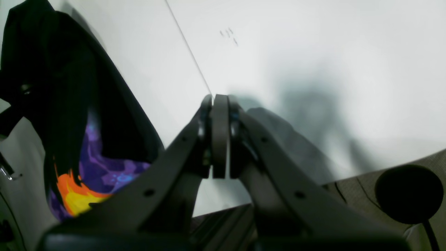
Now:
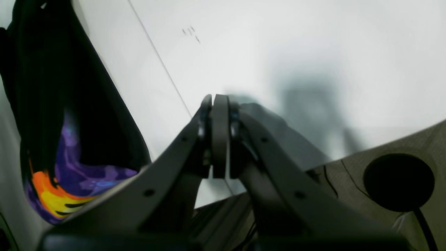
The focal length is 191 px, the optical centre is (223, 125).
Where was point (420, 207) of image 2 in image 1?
[429, 219]
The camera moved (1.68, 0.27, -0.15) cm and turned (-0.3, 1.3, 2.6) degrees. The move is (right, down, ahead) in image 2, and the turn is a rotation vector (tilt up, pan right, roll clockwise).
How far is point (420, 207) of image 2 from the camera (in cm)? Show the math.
Match in image 1: (429, 219)
Lens distortion: too large to triangulate
Estimated depth ≈ 66.5 cm
